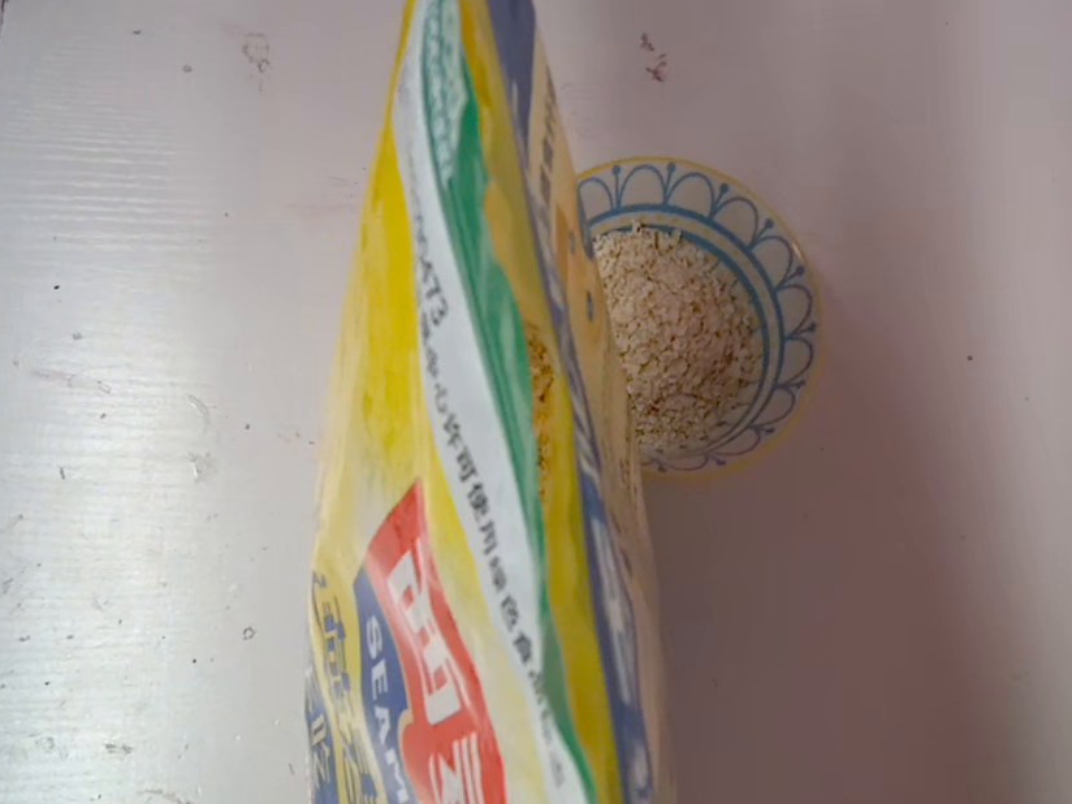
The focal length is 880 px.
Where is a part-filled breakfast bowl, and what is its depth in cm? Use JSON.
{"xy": [697, 258], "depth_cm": 35.4}
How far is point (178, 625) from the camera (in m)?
0.329
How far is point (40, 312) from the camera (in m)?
0.345
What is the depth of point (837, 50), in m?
0.428
